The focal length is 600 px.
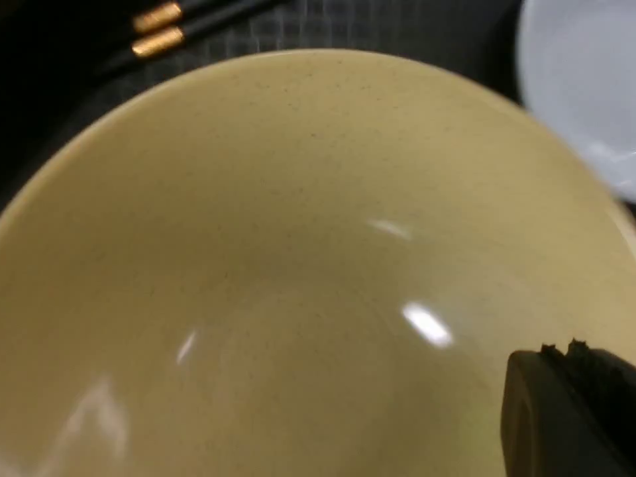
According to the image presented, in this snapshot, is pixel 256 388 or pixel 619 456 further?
pixel 256 388

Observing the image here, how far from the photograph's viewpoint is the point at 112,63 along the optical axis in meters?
0.25

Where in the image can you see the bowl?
(274, 265)

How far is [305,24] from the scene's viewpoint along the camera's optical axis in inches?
10.62

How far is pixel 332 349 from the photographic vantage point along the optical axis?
0.824ft

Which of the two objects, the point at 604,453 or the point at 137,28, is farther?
the point at 137,28

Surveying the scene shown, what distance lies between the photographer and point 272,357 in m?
0.25

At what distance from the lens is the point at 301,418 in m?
0.25

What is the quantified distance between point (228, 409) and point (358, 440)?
55 millimetres

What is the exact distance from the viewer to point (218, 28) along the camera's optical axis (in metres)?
0.26

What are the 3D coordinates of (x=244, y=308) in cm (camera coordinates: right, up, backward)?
(-3.0, -2.9, -24.4)

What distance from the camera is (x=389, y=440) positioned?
0.25m

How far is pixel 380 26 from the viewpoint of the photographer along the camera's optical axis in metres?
0.28

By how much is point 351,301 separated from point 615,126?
0.511 ft

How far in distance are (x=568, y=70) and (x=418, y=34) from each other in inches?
2.99

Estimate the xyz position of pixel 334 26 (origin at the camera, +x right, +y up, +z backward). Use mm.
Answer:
(8, 96, -272)

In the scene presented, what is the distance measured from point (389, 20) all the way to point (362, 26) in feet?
0.04
